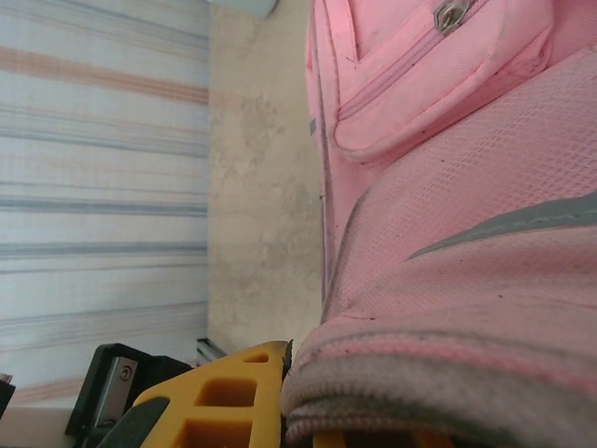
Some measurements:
distance camera the surface at (111, 296)
Tell me briefly.
Answer: It's about 0.627 m away.
what depth is the surface at (55, 348) at
Tell me briefly.
Answer: The camera is 0.586 m from the surface at (55, 348).
If you stretched a string from the surface at (530, 65) straight to the surface at (365, 37), how long would it be? Tell me briefly.
Answer: About 0.090 m.
Please identify which of the surface at (530, 65) and the surface at (365, 37) is nearest the camera. Tell me briefly.
Answer: That would be the surface at (530, 65).
If I'm looking through this camera, how far away is the surface at (102, 215)? Tell me briefly.
Answer: Approximately 0.621 m.
depth of the surface at (199, 137)
Tell me briefly.
Answer: The depth is 0.702 m.
How distant is the surface at (214, 167) from the surface at (55, 348)? Tell me briefly.
Answer: Best guess: 0.393 m.
Estimate depth: the surface at (214, 167). Tell me briefly.
Answer: It's 0.637 m away.
